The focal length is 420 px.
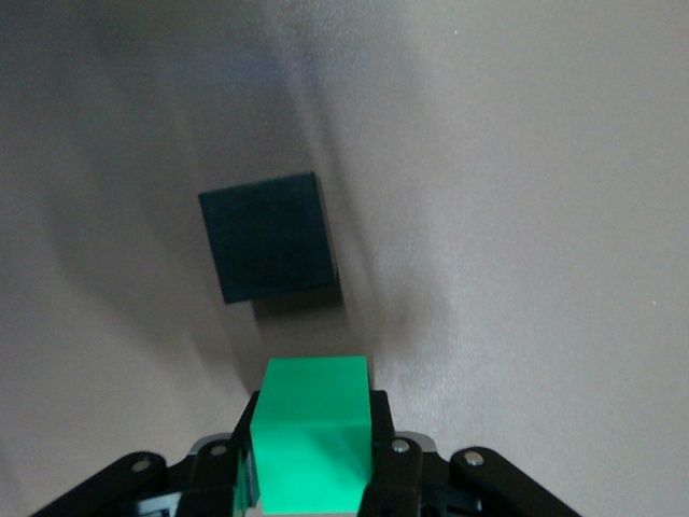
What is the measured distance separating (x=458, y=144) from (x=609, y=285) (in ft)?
0.265

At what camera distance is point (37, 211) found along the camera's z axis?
155 mm

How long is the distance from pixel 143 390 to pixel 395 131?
0.464 feet

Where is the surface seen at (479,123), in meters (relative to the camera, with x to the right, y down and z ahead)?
(0.048, -0.050, 0.151)

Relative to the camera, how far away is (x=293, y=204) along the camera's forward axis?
11.3 centimetres

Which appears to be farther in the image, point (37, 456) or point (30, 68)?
point (37, 456)

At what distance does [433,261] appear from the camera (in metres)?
0.158

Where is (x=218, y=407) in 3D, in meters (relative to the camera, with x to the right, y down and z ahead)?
(-0.052, 0.060, 0.168)

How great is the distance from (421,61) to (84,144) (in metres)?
0.127

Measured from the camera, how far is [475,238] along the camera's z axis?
157 mm

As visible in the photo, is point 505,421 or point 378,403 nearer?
point 378,403

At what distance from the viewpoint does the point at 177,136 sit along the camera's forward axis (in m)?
0.151

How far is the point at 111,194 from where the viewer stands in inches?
6.09

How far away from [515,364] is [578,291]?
38 mm

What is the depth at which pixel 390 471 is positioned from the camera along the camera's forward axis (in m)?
0.103

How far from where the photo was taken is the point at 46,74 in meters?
0.149

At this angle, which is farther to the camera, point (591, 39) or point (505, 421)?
point (505, 421)
